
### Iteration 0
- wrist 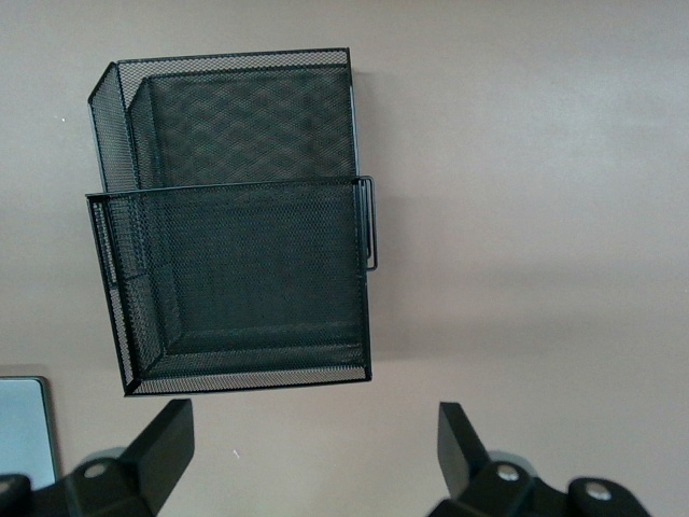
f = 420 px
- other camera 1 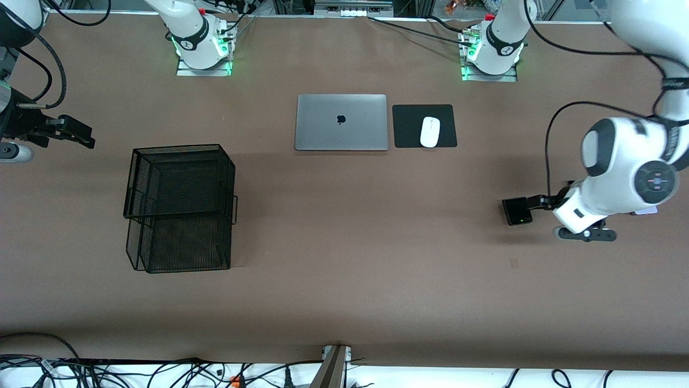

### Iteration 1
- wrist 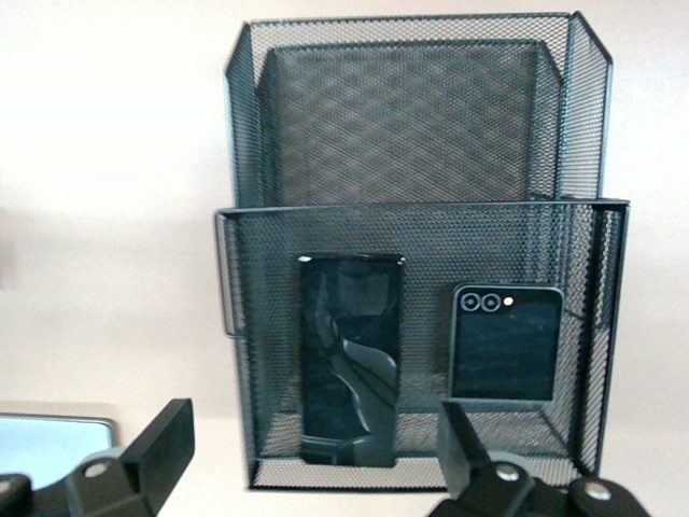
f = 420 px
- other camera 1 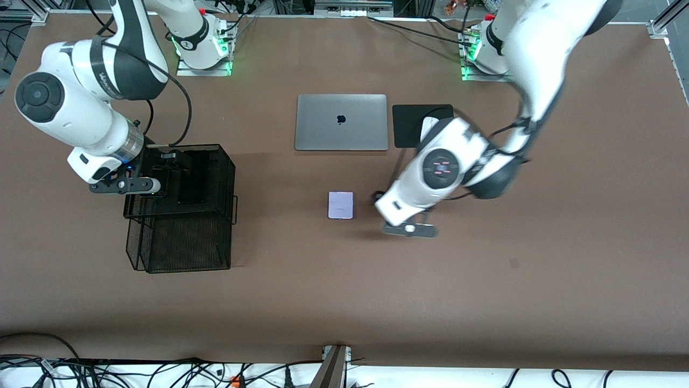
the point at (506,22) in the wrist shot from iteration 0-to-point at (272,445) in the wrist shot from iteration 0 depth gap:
3.9 inches
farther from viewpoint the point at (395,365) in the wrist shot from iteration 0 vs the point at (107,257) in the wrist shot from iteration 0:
the point at (395,365) in the wrist shot from iteration 0
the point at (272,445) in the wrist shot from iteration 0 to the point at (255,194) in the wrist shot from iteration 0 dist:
13.7 inches
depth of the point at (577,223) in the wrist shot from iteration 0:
20.9 inches
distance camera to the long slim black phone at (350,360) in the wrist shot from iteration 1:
11.3 inches
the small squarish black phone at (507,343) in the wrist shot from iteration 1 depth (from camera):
11.0 inches
